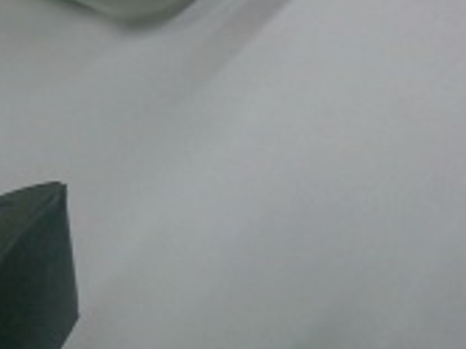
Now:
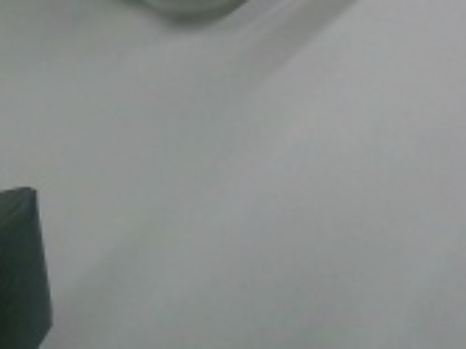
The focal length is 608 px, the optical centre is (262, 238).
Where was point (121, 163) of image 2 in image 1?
[82, 166]
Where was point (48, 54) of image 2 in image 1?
[9, 69]
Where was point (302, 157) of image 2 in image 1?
[256, 143]
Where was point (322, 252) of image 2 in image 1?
[278, 231]
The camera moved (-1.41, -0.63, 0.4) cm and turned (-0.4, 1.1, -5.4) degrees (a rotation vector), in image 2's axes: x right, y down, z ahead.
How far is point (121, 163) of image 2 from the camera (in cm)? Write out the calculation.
Match in image 1: (82, 166)
Lens distortion: small
Without the rotation = (82, 166) rotated by (0.4, -1.1, 5.4) degrees = (77, 144)
Disparity in x = 77 - 121 = -44 px
Pixels from centre = 77 - 262 = -185 px
Depth = (focal length × move right - pixels from centre × move ahead) / disparity = (608 × (-1.41) - (-185) × 0.4) / (-44) = (-857.28 - (-74)) / (-44) = -783.28 / (-44) = 17.8 cm
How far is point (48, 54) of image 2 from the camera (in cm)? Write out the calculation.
Match in image 1: (9, 69)
Lens distortion: small
Without the rotation = (9, 69) rotated by (0.4, -1.1, 5.4) degrees = (12, 39)
Disparity in x = 12 - 48 = -36 px
Pixels from centre = 12 - 262 = -250 px
Depth = (focal length × move right - pixels from centre × move ahead) / disparity = (608 × (-1.41) - (-250) × 0.4) / (-36) = (-857.28 - (-100)) / (-36) = -757.28 / (-36) = 21.0 cm
